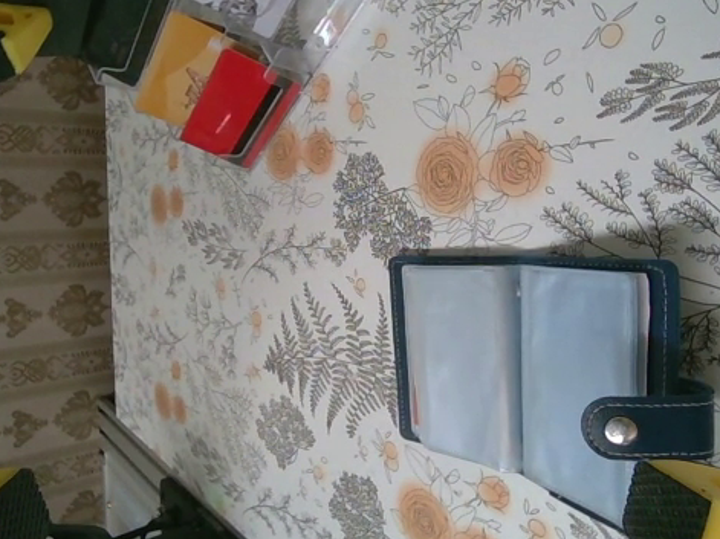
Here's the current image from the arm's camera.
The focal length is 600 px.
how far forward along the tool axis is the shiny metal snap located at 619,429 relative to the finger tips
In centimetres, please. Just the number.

8.4

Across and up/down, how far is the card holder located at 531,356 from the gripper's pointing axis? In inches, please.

right by 3.4, down by 2.9

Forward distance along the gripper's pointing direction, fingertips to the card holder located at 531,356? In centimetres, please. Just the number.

14.9

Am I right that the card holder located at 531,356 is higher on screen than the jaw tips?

yes

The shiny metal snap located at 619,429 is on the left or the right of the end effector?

right

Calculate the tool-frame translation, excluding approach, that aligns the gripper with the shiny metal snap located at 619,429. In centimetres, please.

right by 9.5, down by 6.0

